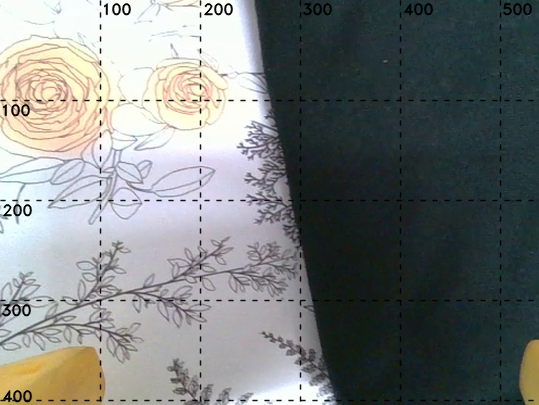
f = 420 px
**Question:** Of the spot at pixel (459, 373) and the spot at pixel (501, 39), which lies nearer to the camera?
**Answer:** The spot at pixel (459, 373).

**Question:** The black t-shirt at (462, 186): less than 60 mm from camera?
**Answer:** No.

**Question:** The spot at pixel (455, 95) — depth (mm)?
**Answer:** Roughly 163 mm.

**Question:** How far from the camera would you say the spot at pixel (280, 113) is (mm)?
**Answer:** Roughly 148 mm.

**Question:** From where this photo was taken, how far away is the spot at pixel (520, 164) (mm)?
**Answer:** Roughly 163 mm.

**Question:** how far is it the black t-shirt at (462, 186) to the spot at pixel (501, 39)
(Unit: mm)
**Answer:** Roughly 70 mm.

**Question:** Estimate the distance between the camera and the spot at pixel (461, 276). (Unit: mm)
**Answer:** Roughly 151 mm.

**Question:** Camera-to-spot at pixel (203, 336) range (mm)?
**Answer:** Roughly 133 mm.

